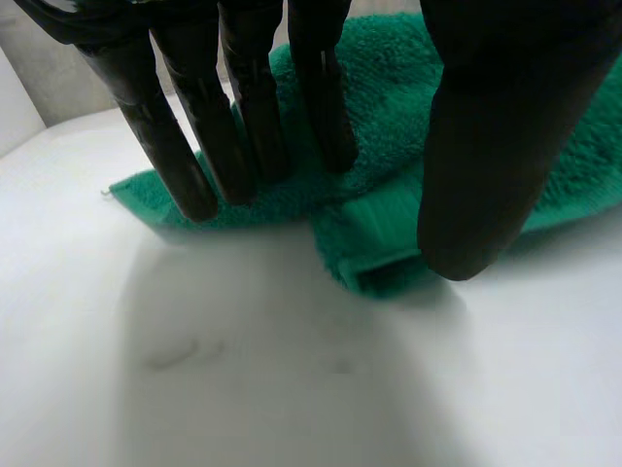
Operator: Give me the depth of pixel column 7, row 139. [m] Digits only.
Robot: 0.49
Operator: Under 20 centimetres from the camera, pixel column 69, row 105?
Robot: no
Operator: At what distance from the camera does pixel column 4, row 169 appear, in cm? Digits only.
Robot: 41
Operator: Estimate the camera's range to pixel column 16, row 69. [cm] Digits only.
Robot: 55
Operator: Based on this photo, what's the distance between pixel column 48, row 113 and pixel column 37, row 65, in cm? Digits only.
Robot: 7
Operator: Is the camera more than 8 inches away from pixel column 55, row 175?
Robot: yes
